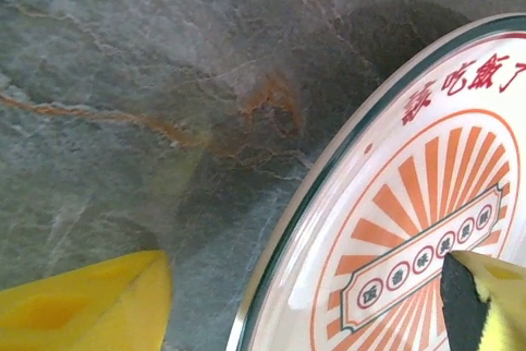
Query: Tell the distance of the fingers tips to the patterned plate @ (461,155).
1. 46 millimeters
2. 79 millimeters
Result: 2.
